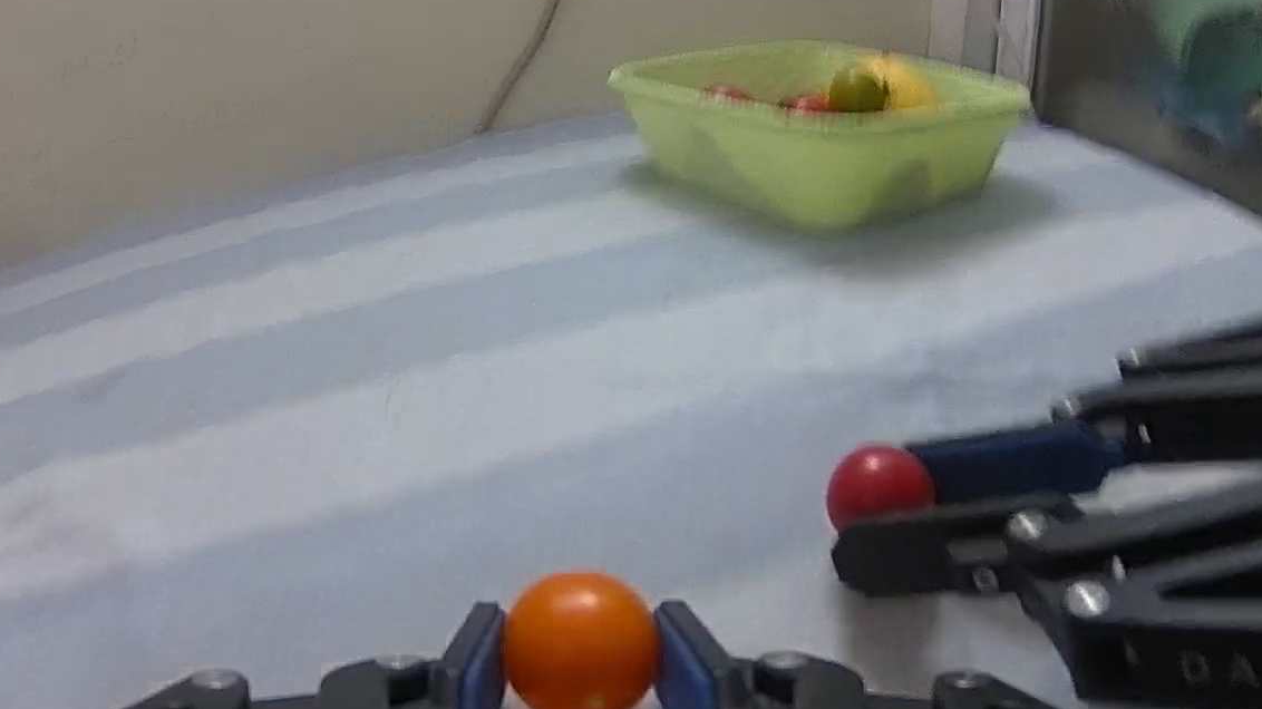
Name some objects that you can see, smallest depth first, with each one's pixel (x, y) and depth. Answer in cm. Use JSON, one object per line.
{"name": "green fruit", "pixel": [852, 89], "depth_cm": 33.4}
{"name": "green plastic basket", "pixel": [705, 119], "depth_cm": 34.2}
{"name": "yellow fruit", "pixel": [906, 88], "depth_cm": 34.9}

